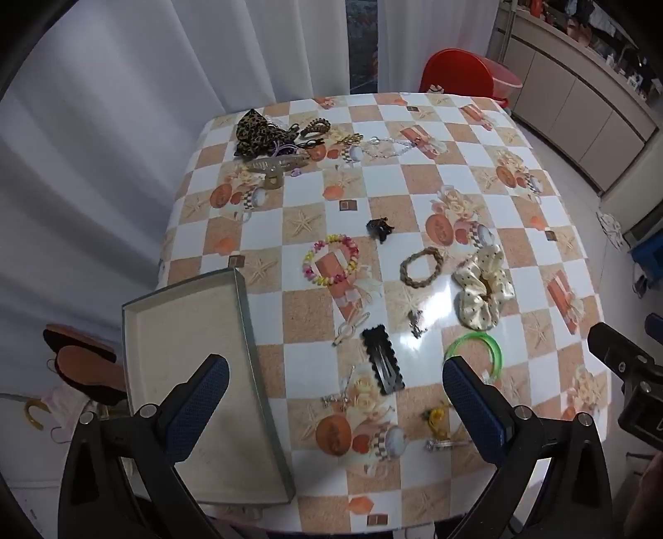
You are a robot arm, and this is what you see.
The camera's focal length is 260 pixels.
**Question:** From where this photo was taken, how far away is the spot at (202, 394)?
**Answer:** Roughly 88 mm

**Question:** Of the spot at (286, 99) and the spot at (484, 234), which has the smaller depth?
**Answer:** The spot at (484, 234)

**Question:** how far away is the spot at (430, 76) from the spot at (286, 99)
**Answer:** Roughly 746 mm

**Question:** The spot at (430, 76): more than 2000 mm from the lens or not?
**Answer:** No

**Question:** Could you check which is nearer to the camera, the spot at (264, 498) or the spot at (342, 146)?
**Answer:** The spot at (264, 498)

